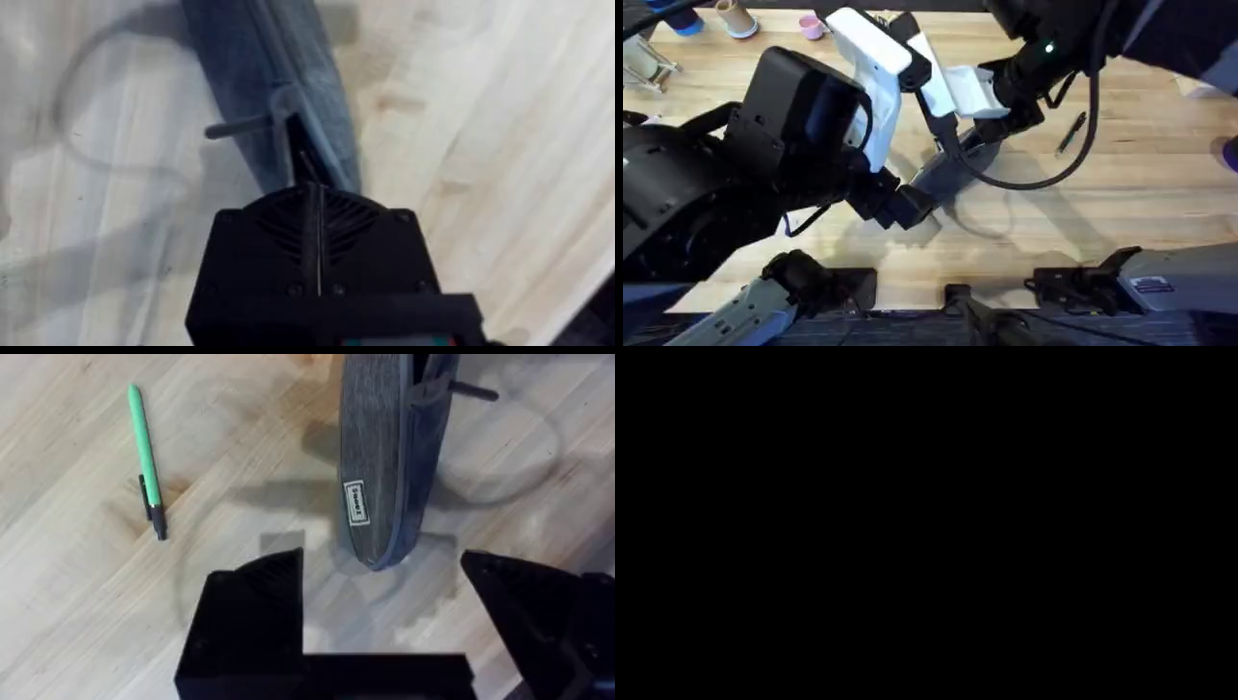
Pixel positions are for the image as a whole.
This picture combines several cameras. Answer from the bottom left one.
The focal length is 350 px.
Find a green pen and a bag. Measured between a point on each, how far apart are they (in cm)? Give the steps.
Green pen: pixel (144, 460), depth ~ 32.1 cm
Bag: pixel (378, 450), depth ~ 25.0 cm
Gap across the image ~ 20.0 cm
Depth gap = 32.1 - 25.0 = 7.1 cm
Total distance = sqrt(gap across the image**2 + depth gap**2) = sqrt(20.0**2 + 7.1**2) = 21.2 cm
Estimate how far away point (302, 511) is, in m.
0.332
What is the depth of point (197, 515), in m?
0.330
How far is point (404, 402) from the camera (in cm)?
23.5
